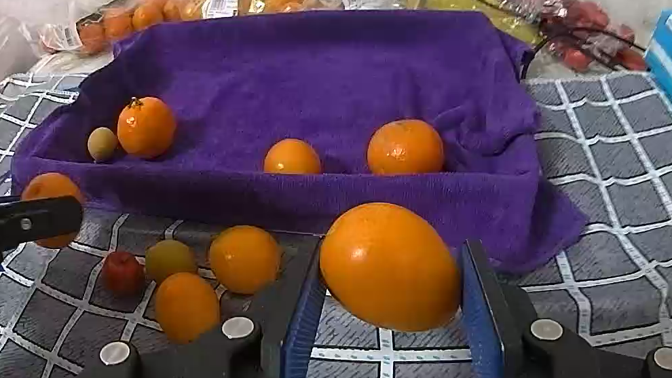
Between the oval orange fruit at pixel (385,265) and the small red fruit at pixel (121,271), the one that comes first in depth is the oval orange fruit.
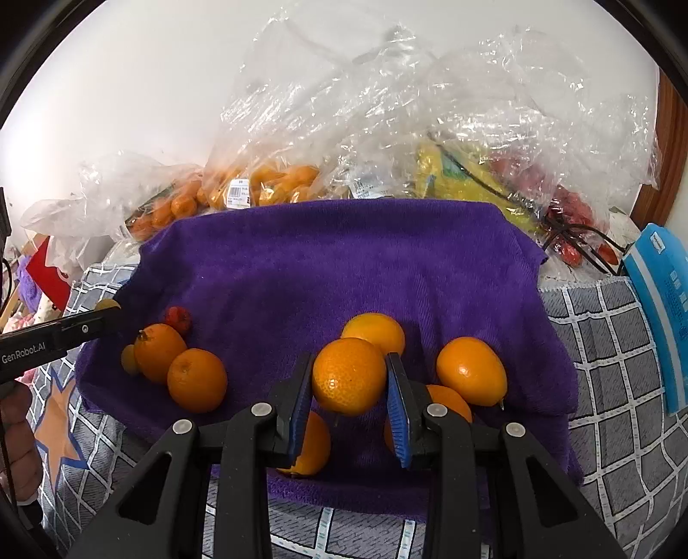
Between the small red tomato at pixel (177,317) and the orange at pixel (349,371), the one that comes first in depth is the orange.
